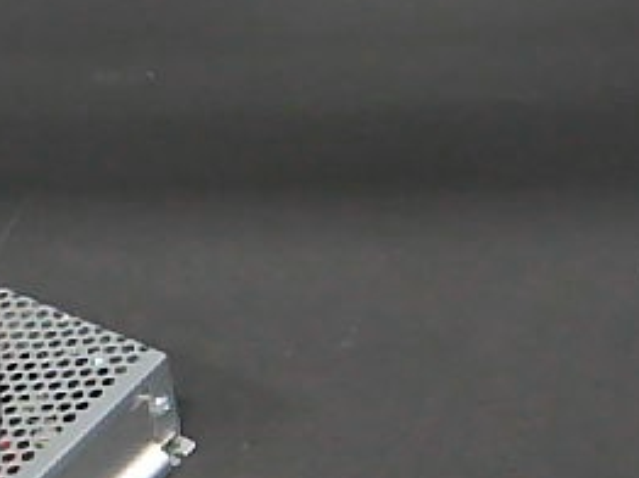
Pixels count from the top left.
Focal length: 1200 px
Give the depth of point (x=447, y=345) relative to the camera. 476 millimetres
Please report the distance between the lens and point (x=242, y=113). 642 millimetres
From the camera, how far is point (x=45, y=203)? 591 millimetres
Please report the distance between the lens and point (x=476, y=347). 473 millimetres
What distance is point (x=125, y=179) from the camera at? 600 millimetres
Next, the distance between point (x=45, y=203) and point (x=447, y=345). 222 millimetres
